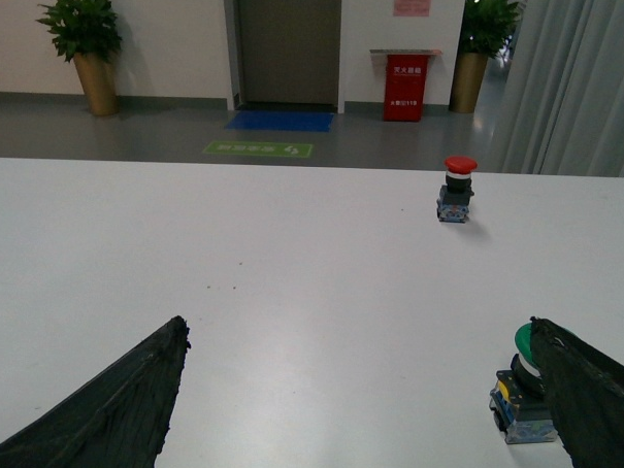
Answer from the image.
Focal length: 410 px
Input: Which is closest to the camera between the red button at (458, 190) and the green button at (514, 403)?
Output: green button
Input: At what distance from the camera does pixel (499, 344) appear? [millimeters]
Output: 328
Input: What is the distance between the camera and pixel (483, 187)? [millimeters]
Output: 586
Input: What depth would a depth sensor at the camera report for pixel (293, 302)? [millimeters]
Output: 373
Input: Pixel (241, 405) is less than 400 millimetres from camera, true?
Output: yes
